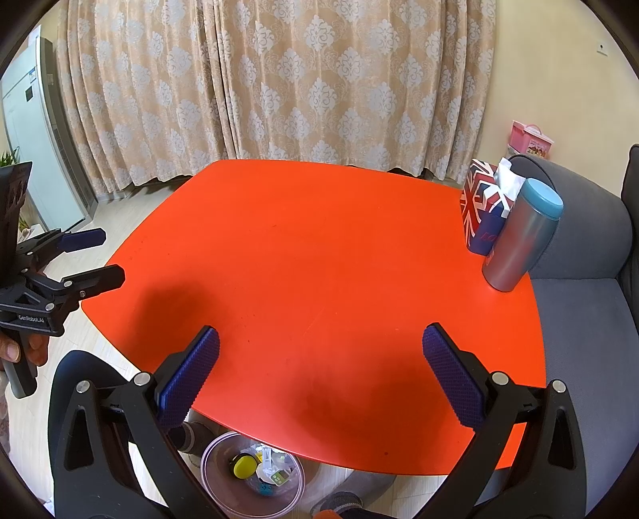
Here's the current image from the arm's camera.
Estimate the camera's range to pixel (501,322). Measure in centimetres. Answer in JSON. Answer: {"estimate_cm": 25.2}
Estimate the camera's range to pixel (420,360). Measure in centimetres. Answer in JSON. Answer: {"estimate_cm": 23.5}
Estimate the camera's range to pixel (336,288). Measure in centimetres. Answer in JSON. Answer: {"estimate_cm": 30.7}
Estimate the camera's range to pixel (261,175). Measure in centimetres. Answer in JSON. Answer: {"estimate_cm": 52.1}
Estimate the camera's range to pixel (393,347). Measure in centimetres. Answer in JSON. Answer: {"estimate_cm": 24.9}
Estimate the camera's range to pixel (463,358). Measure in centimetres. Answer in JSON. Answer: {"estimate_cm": 7.3}
